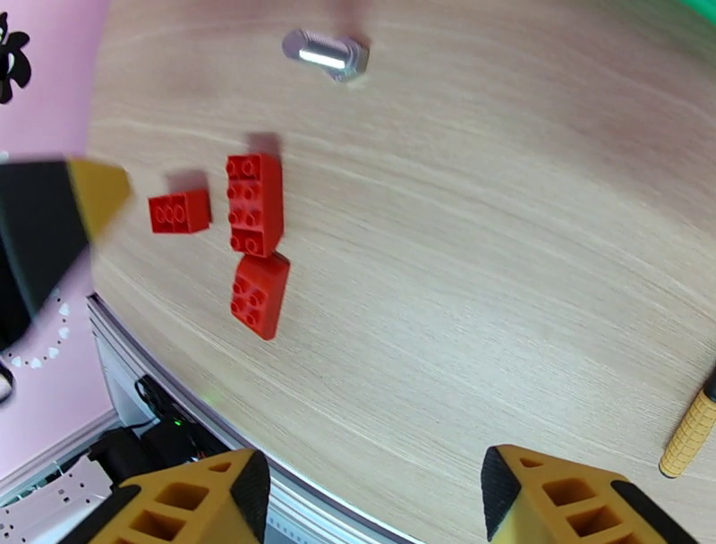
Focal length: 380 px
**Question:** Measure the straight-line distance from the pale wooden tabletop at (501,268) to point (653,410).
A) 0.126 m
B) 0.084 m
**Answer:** A

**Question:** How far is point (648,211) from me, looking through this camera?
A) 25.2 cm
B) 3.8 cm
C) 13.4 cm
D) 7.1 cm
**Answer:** C

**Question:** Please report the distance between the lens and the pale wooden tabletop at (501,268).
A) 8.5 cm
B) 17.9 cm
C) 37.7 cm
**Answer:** B

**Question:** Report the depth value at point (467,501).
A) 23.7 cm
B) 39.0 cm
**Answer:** A

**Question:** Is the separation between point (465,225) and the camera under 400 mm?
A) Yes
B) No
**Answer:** A

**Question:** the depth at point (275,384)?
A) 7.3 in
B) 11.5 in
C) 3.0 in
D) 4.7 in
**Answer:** B

